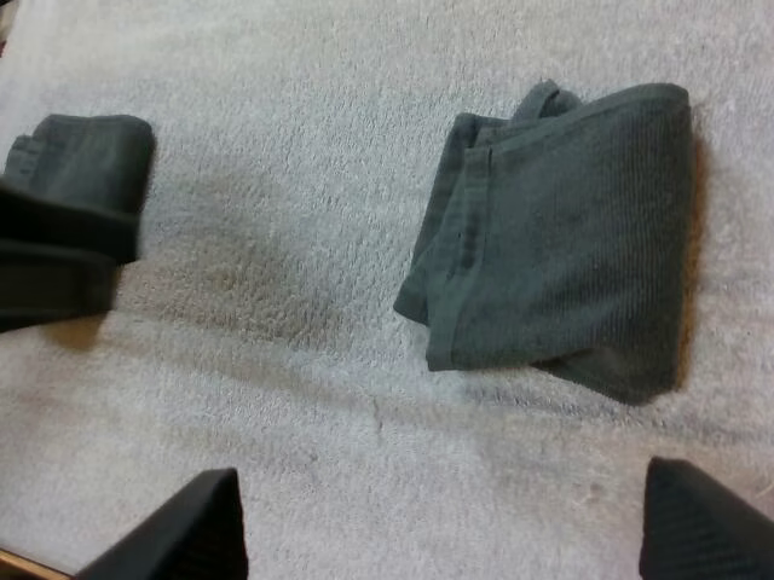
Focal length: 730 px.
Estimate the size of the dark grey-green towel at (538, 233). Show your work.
Physical size ≈ 14.2 cm
Opposite edges: (424, 223), (685, 247)
Apparent size = sqrt((685 - 424)^2 + (247 - 223)^2) = 262 px
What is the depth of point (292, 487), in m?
0.427
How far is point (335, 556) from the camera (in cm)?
40.3
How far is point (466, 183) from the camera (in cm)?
39.5
